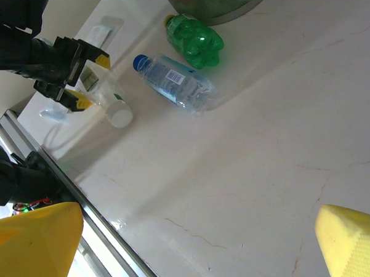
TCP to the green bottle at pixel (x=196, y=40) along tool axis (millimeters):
299
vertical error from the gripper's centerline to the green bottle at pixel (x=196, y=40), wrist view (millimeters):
up: 30
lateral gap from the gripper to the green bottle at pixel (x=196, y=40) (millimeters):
left: 4
